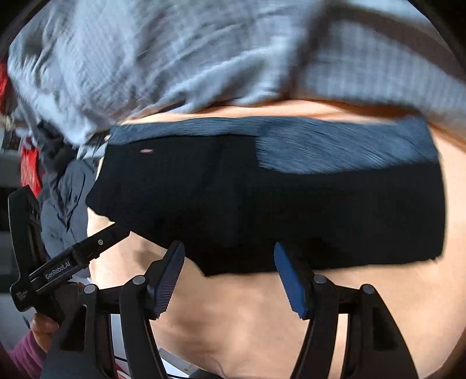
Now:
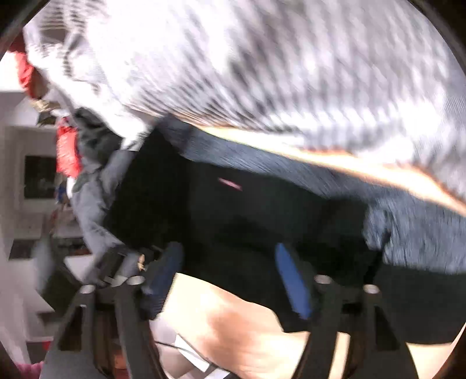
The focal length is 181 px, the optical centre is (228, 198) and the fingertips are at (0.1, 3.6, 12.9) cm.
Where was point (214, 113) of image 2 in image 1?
[135, 99]
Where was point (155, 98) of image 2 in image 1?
[96, 96]
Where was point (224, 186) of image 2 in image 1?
[143, 155]
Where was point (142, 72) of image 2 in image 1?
[88, 76]
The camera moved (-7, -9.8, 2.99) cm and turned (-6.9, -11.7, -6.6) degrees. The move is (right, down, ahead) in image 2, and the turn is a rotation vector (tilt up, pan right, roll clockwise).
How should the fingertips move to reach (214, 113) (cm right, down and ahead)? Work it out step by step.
Match in image 1: (135, 99)
Lens distortion: too large to triangulate
Depth by eye: about 21.0 cm
Right of the camera: about -1.8 cm
Down from the camera: about -10.7 cm
Offset = (right, down, depth) - fingertips = (-1.8, -10.7, 21.0) - (0.1, 3.6, 12.9) = (-1.9, -14.3, 8.1) cm
Is that point where the fingertips would close? no
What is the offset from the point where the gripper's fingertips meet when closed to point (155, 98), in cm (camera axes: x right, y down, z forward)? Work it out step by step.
Match in image 1: (96, 96)
Lens distortion: too large to triangulate
Depth by eye: about 20.7 cm
Right of the camera: about -10.3 cm
Down from the camera: about -13.9 cm
Offset = (right, down, depth) - fingertips = (-10.3, -13.9, 20.7) - (0.1, 3.6, 12.9) = (-10.4, -17.5, 7.8) cm
Is that point where the fingertips would close? no
